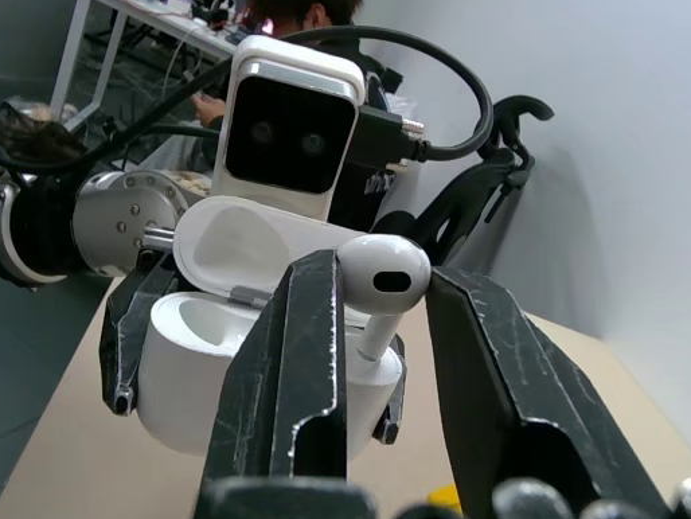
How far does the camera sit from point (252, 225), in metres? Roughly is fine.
0.13 metres from the camera.
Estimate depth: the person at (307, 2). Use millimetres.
Around 1146 millimetres.
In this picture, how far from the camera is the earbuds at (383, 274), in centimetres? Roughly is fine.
About 10 centimetres.
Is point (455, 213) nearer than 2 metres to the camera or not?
Yes.
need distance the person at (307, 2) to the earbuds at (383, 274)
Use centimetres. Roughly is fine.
Estimated: 120 centimetres.
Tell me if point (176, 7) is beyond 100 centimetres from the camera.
Yes.
